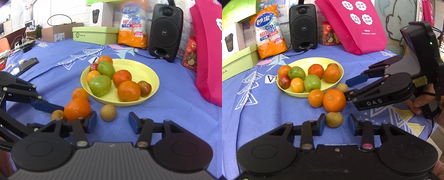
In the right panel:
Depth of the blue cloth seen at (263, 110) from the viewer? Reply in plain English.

From where the picture was taken, the blue cloth seen at (263, 110) is about 175 millimetres away.

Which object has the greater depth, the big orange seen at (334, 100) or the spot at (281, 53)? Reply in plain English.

Seen from the camera, of the big orange seen at (334, 100) and the spot at (281, 53) the further one is the spot at (281, 53).

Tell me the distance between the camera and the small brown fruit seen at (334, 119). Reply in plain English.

The small brown fruit seen at (334, 119) appears at a camera distance of 151 millimetres.

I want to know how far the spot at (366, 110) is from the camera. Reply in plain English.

In this image, the depth of the spot at (366, 110) is roughly 186 millimetres.

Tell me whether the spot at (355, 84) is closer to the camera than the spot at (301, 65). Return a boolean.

true

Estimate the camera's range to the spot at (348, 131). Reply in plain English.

The z-distance from the camera to the spot at (348, 131) is 156 millimetres.

